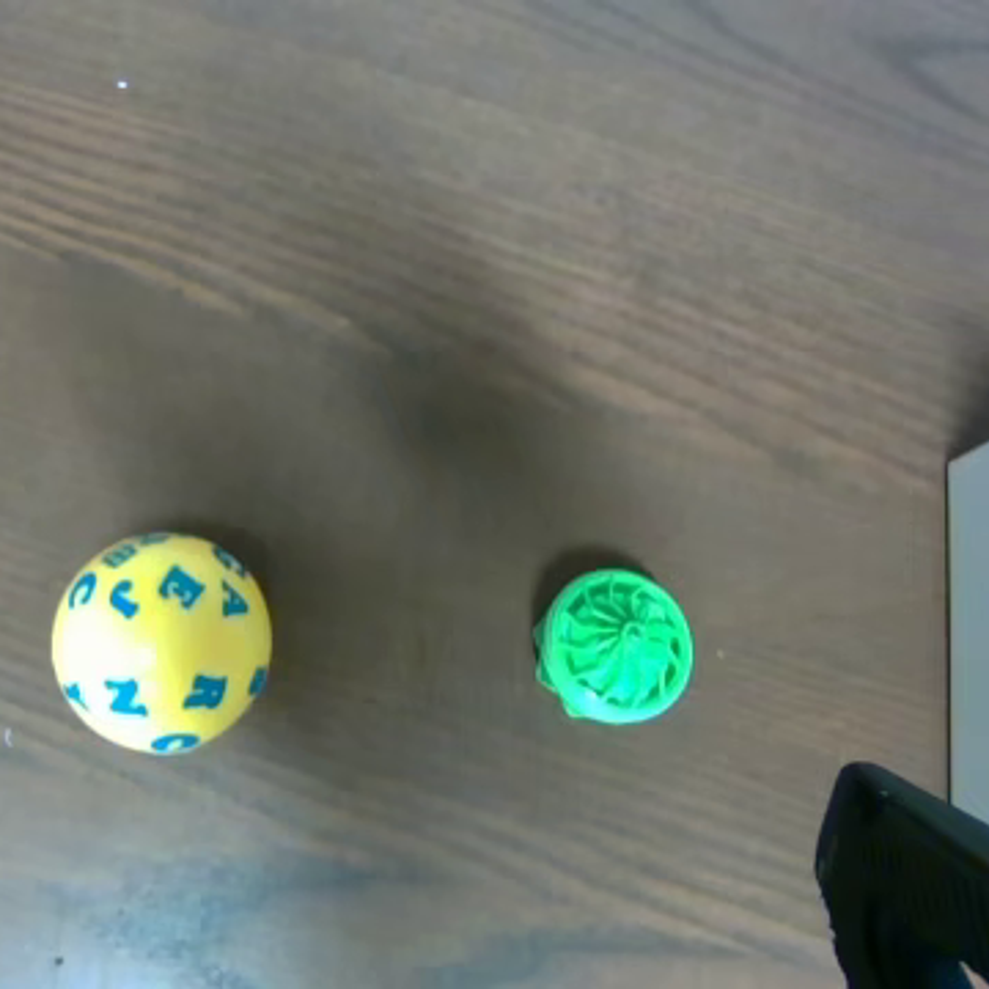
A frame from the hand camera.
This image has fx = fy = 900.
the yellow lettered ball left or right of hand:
Left
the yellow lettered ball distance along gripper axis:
136 millimetres
